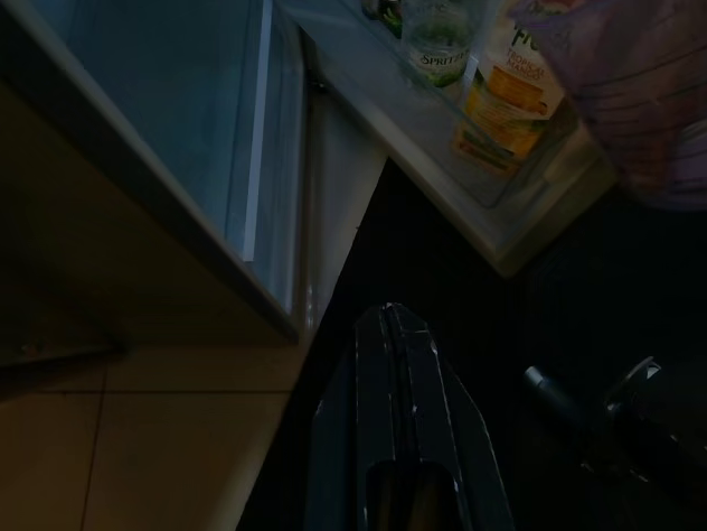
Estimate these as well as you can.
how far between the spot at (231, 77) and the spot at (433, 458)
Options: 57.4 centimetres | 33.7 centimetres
57.4 centimetres

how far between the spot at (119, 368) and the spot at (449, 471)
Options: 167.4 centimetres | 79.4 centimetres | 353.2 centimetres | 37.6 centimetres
79.4 centimetres

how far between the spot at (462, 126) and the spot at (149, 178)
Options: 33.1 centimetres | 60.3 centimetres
33.1 centimetres

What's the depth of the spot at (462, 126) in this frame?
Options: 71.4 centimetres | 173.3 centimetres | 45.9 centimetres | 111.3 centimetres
45.9 centimetres

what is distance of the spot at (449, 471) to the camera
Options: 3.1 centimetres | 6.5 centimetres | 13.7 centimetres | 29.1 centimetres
6.5 centimetres

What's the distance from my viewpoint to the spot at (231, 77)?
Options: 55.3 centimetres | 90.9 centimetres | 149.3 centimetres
55.3 centimetres

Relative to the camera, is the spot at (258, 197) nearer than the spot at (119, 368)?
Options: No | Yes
Yes

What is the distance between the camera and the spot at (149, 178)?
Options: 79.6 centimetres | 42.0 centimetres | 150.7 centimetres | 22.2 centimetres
22.2 centimetres

